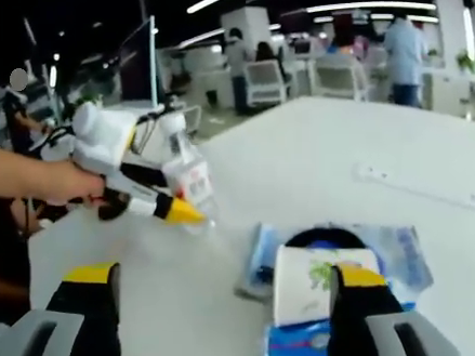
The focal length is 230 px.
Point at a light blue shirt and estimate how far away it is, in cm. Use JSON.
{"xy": [401, 73], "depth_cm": 168.7}
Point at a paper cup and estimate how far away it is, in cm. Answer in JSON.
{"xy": [303, 269], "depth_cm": 14.7}
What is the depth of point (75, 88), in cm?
369.0
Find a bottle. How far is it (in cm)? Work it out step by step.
Location: (185, 167)
Endpoints: (167, 179), (207, 164)
Size in pixels = sqrt((207 - 167)^2 + (179 - 164)^2) = 43 px
Physical size ≈ 5.7 cm
Distance from the camera = focal length * physical size / size in pixels = 230 * 5.7 / 43 = 30.5 cm
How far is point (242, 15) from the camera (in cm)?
409.3
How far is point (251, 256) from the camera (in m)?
0.28
